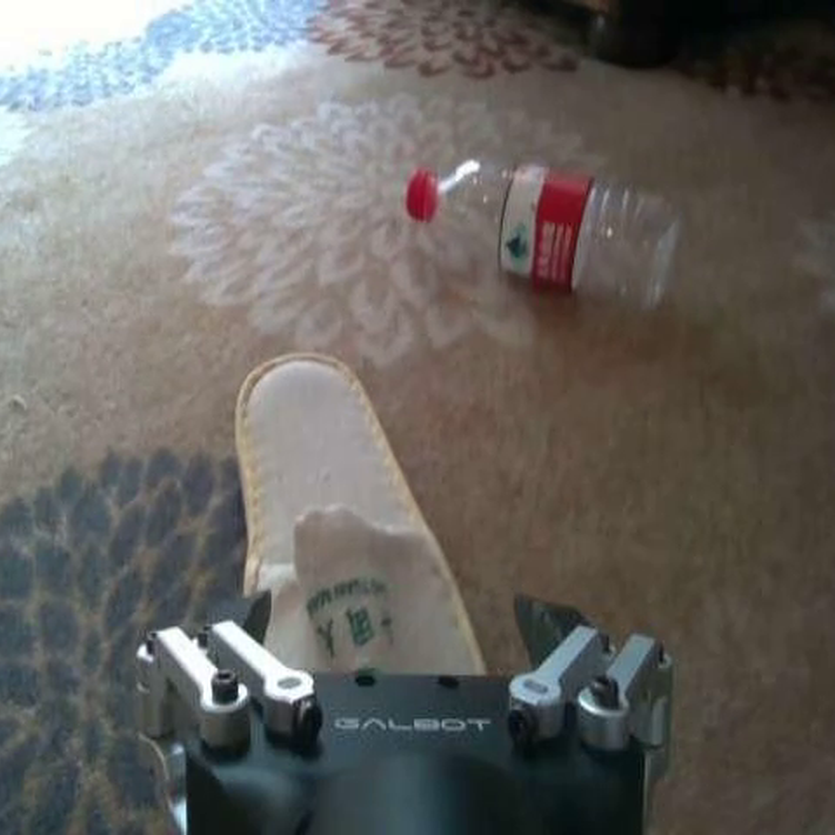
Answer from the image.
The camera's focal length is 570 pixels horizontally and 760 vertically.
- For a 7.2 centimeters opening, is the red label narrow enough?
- yes
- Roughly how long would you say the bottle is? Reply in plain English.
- Roughly 21.6 centimeters.
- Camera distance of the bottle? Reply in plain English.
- That's 42.4 centimeters.
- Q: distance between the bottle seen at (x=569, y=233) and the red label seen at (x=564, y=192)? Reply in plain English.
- Straight line: 2.5 centimeters.
